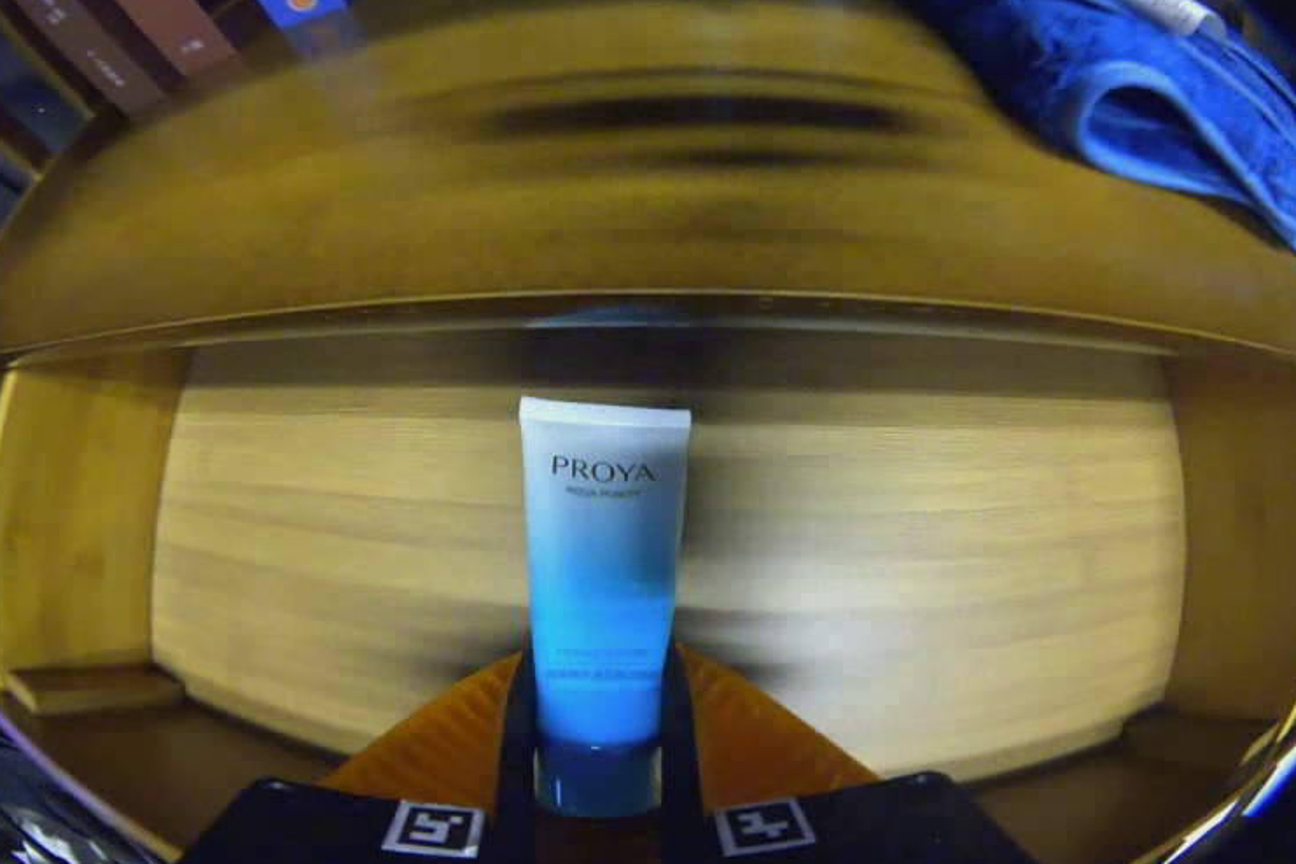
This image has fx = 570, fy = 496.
How far off is the countertop located at column 557, row 202 from the blue tube located at column 602, row 586? Report lengths in cm. Leave out the unit.
8

I'm curious how wide the blue tube located at column 602, row 586 is. Report lengths in cm. Leave out the unit.
3

Compute the depth of the blue tube located at column 602, row 586 in camera coordinates. Report lengths in cm. Leave out the unit.
10

I want to know how far the countertop located at column 557, row 202 is from the camera. Report lengths in cm. Leave out the unit.
10

